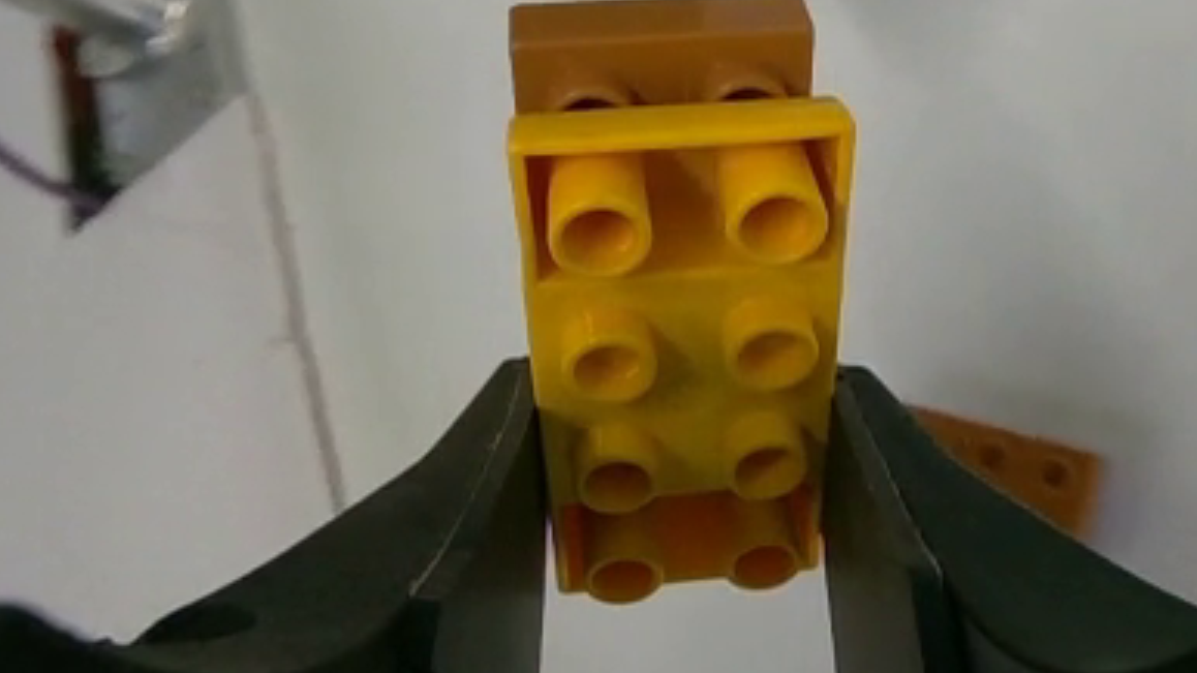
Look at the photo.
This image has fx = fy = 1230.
The yellow studded plastic plate at column 683, row 268: how wide? Reply in plain English.
0.030 m, roughly.
Determine the distance from the orange-brown plastic brick at column 662, row 35 to the yellow studded plastic plate at column 683, row 268. Reply in plain English.
~0.023 m
